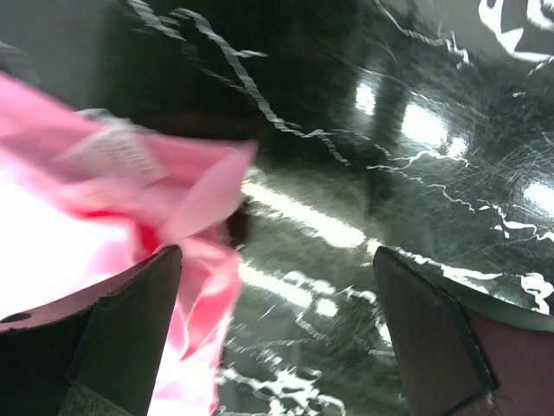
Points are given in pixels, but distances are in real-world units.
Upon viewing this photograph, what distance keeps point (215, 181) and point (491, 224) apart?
131 mm

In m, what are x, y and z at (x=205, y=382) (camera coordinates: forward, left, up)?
(0.222, 0.049, -0.112)

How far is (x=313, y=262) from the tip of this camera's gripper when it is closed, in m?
0.038

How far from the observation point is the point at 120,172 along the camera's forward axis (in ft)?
0.460

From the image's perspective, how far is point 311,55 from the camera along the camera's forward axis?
0.131m

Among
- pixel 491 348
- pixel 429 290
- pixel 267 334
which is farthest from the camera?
pixel 267 334

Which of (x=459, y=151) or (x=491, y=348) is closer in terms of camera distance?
(x=491, y=348)

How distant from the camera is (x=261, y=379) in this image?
0.781ft

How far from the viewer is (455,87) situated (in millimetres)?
132

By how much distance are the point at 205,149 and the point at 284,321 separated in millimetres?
118

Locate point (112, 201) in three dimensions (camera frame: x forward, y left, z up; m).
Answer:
(0.142, 0.071, 0.004)

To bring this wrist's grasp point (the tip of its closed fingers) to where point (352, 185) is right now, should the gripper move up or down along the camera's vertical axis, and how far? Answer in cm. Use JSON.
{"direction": "up", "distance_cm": 3.2}

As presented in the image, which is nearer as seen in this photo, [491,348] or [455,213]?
[491,348]

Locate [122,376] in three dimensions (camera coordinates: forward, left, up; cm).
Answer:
(9.5, 4.5, -4.7)

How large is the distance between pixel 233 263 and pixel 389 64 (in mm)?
110

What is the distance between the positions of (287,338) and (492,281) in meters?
0.121

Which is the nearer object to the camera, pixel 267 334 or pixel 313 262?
pixel 313 262

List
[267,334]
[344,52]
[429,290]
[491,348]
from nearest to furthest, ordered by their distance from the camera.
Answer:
1. [491,348]
2. [429,290]
3. [344,52]
4. [267,334]

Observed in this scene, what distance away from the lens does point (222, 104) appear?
14.3 centimetres

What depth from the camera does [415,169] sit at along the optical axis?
0.150m

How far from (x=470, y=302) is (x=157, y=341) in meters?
0.102

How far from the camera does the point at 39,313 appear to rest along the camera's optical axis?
8.0 cm

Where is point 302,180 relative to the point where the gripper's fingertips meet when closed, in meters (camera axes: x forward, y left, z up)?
(0.009, -0.012, 0.034)

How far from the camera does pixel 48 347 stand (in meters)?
0.065

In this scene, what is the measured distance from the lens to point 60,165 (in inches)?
5.49

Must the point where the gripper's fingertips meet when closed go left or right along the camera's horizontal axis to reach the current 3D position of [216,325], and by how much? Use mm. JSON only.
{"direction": "left", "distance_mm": 32}

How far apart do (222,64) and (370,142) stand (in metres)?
0.069
